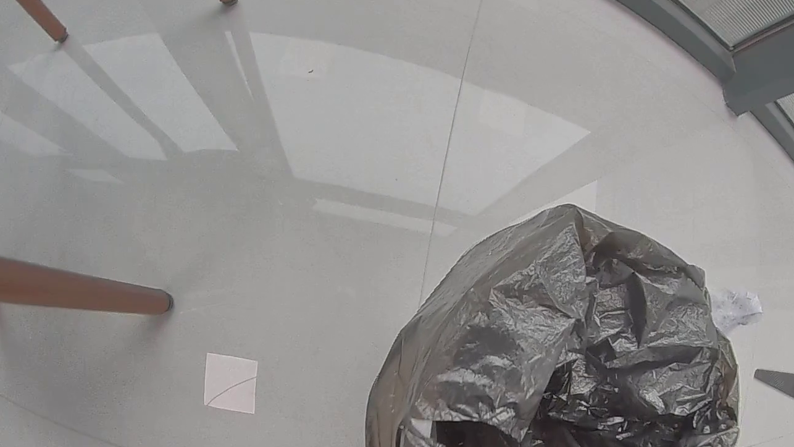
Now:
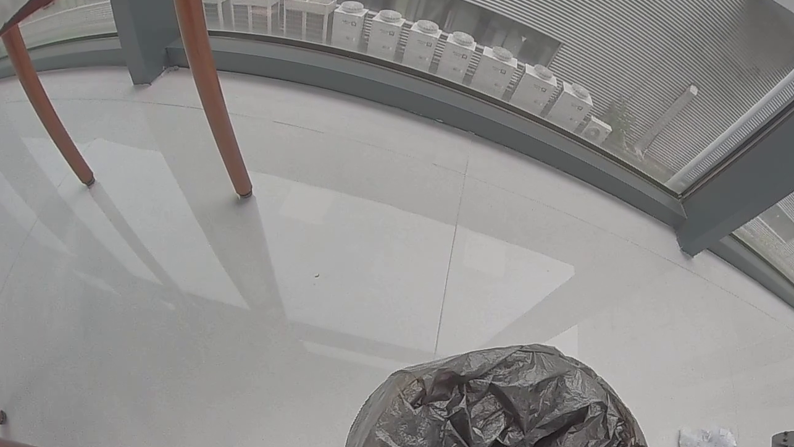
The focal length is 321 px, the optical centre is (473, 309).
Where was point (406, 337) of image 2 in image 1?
[415, 134]
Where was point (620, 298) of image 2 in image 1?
[658, 133]
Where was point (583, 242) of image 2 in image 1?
[622, 66]
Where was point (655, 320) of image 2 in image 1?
[693, 167]
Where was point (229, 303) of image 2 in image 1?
[214, 109]
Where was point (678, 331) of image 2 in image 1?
[714, 186]
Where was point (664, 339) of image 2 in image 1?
[699, 188]
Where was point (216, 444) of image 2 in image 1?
[201, 262]
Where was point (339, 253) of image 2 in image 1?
[339, 47]
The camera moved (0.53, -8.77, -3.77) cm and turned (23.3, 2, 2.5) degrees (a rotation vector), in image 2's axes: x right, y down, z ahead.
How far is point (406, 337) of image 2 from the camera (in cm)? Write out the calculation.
Same point in image 1: (415, 134)
Lens distortion: too large to triangulate
Estimated depth ≈ 43.2 cm
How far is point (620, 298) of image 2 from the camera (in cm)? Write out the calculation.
Same point in image 1: (658, 133)
Lens distortion: too large to triangulate
Estimated depth ≈ 61.2 cm
